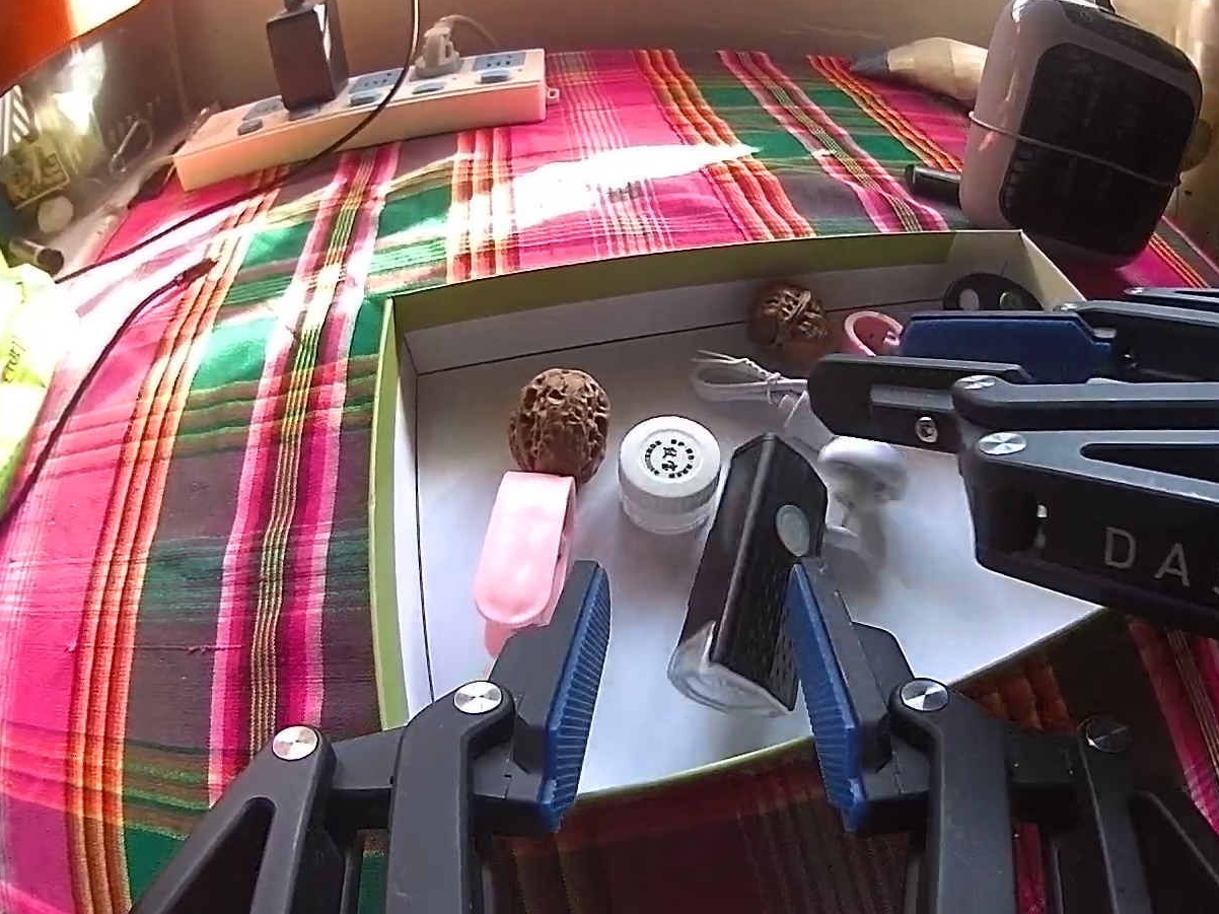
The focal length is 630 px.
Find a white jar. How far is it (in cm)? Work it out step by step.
Location: (669, 465)
Endpoints: (667, 536), (670, 416)
Size in the image = sqrt((670 - 667)^2 + (536 - 416)^2) = 120 px
Actual size: about 3.2 cm
Depth = focal length * actual size / size in the image = 630 * 3.2 / 120 = 16.8 cm
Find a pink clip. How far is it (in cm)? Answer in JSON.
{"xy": [522, 552], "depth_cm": 13.4}
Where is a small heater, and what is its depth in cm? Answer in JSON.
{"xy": [1082, 125], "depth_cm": 22.2}
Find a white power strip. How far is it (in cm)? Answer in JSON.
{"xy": [456, 107], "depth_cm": 31.1}
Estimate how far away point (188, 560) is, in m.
0.14
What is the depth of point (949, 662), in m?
0.15
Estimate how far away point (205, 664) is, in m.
0.13
